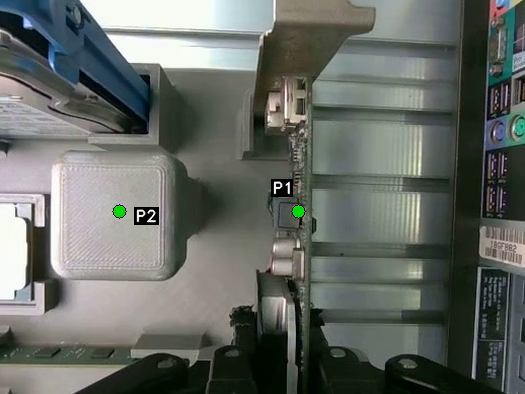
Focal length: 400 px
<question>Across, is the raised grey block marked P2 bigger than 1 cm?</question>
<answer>yep</answer>
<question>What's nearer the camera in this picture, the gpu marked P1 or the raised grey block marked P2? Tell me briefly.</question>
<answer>Going with the raised grey block.</answer>
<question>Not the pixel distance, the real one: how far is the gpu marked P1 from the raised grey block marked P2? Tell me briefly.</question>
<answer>They're about 6.4 cm apart.</answer>
